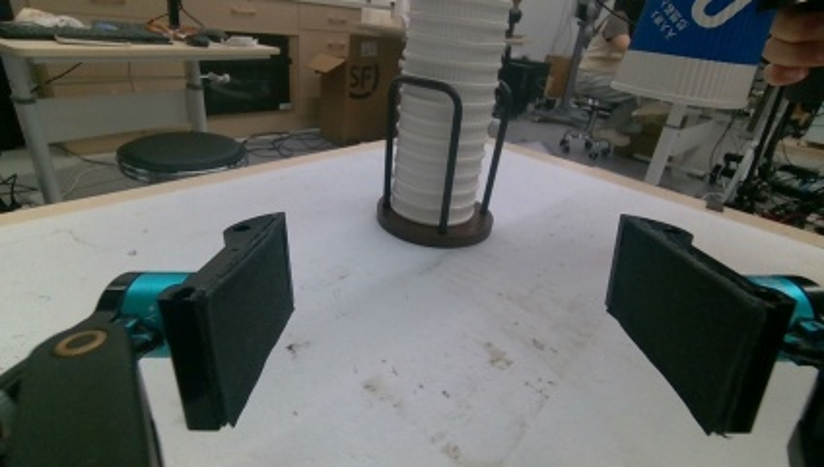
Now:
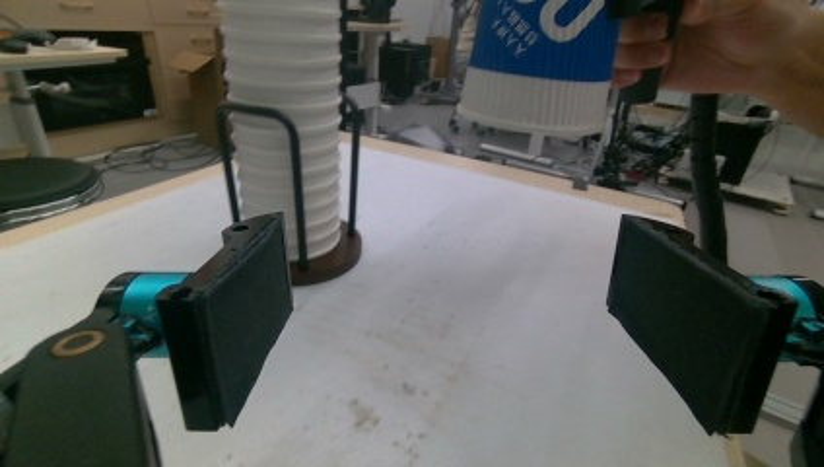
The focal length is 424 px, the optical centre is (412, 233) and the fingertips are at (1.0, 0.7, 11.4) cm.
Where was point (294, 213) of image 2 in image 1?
[443, 180]
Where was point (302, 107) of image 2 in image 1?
[467, 85]
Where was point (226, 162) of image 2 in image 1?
[389, 130]
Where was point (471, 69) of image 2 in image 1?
[628, 50]
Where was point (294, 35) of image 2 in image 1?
[472, 20]
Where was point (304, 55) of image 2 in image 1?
[477, 38]
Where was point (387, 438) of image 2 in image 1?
[519, 377]
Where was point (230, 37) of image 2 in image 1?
[415, 21]
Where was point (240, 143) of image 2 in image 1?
[405, 112]
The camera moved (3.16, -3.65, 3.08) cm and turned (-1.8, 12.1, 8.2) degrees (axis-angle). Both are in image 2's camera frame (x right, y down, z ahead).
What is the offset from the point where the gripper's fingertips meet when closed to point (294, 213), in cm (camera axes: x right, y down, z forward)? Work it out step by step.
Match in image 1: (443, 180)
Lens distortion: small
Without the rotation = (443, 180) rotated by (1.8, -12.1, -8.2) degrees = (344, 168)
Parallax in x = 344 − 294 = 50 px
Pixels from centre = 344 − 412 = -68 px
Depth = (focal length × move right − pixels from centre × move ahead) ÷ parallax = (424 × 3.16 − (-68) × 3.08) ÷ 50 = (1339.84 − (-209.44)) ÷ 50 = 1549.28 ÷ 50 = 31.0 cm
Right of the camera = (x − centre x) × depth ÷ focal length = (294 − 412) × 31.0 ÷ 424 = -8.6 cm
Down from the camera = (y − centre y) × depth ÷ focal length = (213 − 233) × 31.0 ÷ 424 = -1.5 cm
From the fingertips = (right, down, depth) − fingertips = (-8.6, -1.5, 31.0) − (1.0, 0.7, 11.4) = (-9.6, -2.2, 19.6) cm
Between the fingers? no
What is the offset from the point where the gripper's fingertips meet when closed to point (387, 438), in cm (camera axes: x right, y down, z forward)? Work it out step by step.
Match in image 1: (519, 377)
Lens distortion: small
Without the rotation = (519, 377) rotated by (1.8, -12.1, -8.2) degrees = (444, 348)
Parallax in y = 348 − 438 = -90 px
Pixels from centre = 348 − 233 = 115 px
Depth = (focal length × move down − pixels from centre × move ahead) ÷ parallax = (424 × (-3.65) − 115 × 3.08) ÷ (-90) = (-1547.6 − 354.2) ÷ (-90) = -1901.8 ÷ (-90) = 21.1 cm
Right of the camera = (x − centre x) × depth ÷ focal length = (387 − 412) × 21.1 ÷ 424 = -1.2 cm
Down from the camera = (y − centre y) × depth ÷ focal length = (438 − 233) × 21.1 ÷ 424 = 10.2 cm
From the fingertips = (right, down, depth) − fingertips = (-1.2, 10.2, 21.1) − (1.0, 0.7, 11.4) = (-2.2, 9.5, 9.7) cm
Between the fingers? no
